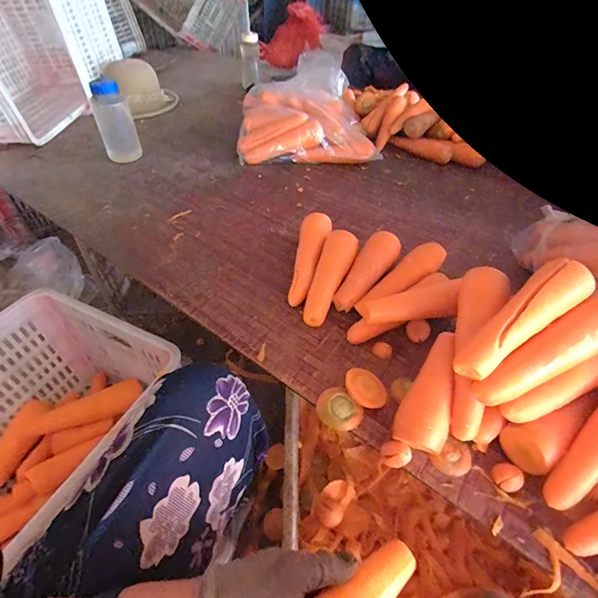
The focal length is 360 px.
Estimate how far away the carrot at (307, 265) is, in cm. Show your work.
Opposite edges: (325, 214), (289, 305)
True span ≈ 16.7 cm
Apparent span = √((325 - 289)² + (305 - 214)²) = 98 px
Distance from the camera = focal length · true span / apparent span = 360 · 16.7 / 98 = 61.3 cm
